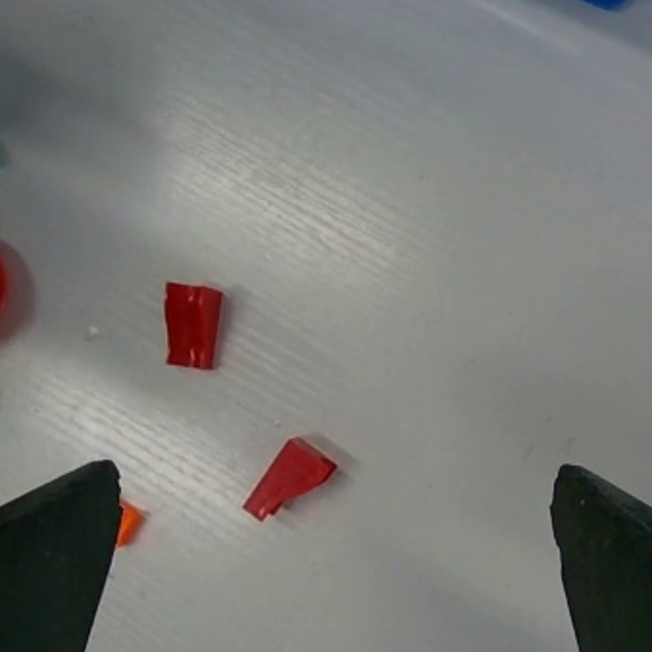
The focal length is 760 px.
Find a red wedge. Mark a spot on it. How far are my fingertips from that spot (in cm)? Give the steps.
Where the fingertips would meet: pixel (332, 480), depth ~ 14.9 cm
Red wedge: pixel (289, 477), depth ~ 28.2 cm
Forward = object depth - fingertip depth = 28.2 - 14.9 = 13.3 cm
Right of the fingertips ~ -2.1 cm
Down from the fingertips ~ 1.5 cm
Straight-line distance = sqrt(forward**2 + right**2 + down**2) = sqrt(13.3**2 + (-2.1)**2 + 1.5**2) = 13.5 cm
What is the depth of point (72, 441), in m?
0.31
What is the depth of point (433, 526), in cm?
28.6
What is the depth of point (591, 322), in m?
0.28
